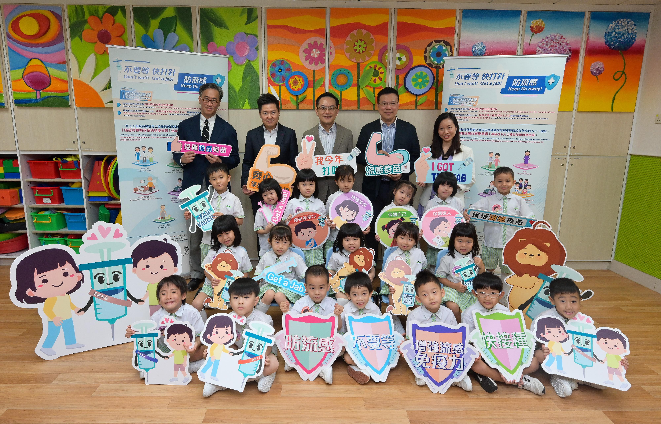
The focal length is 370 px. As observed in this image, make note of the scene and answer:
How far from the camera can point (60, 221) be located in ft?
14.2

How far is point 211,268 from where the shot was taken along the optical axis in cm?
281

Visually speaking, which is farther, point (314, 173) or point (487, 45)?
point (487, 45)

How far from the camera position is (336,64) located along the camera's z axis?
407 centimetres

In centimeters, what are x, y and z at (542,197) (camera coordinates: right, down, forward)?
(230, -16, 396)

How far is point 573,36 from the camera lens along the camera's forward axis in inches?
159

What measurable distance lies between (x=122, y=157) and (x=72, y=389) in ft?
7.23

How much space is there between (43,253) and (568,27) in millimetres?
5350

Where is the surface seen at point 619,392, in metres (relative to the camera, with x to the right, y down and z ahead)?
(1.84, 1.15, 2.32)

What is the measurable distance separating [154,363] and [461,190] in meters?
2.91

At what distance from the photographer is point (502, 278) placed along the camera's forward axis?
3.85 metres

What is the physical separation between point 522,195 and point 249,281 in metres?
3.09

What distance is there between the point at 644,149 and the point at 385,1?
332 centimetres

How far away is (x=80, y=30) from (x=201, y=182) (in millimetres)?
2179

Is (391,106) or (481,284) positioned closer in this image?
(481,284)

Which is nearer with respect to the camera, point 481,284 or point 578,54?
point 481,284

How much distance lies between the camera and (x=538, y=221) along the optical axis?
2906mm

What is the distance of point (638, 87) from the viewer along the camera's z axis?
4.15 metres

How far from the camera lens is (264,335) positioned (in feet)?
7.45

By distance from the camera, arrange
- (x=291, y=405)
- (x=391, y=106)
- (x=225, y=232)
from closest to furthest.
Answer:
(x=291, y=405) < (x=225, y=232) < (x=391, y=106)

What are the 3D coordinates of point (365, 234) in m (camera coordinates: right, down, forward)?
(0.31, 0.20, 3.23)

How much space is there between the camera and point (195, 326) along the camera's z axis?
247 centimetres

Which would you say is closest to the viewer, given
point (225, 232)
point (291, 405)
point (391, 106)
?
point (291, 405)
